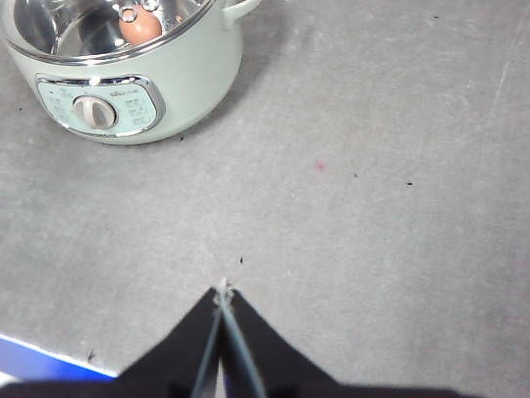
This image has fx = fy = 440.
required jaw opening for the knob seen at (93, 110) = 1.5 inches
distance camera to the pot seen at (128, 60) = 14.8 inches
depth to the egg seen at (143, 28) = 19.0 inches
